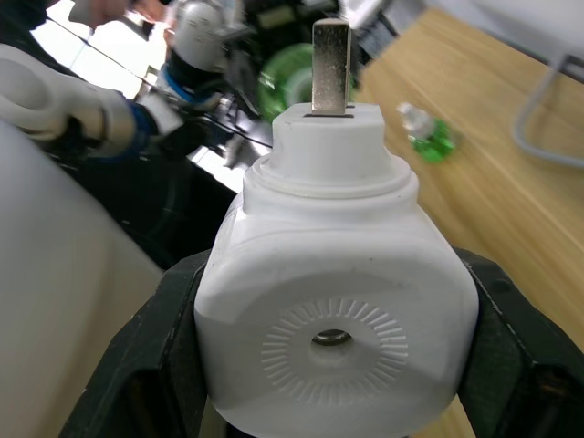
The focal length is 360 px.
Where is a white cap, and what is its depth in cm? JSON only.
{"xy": [416, 120], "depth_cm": 37.2}
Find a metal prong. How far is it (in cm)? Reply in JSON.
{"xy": [331, 32], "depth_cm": 6.7}
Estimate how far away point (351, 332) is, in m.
0.072
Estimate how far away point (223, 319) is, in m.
0.067
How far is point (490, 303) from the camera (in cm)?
6.7
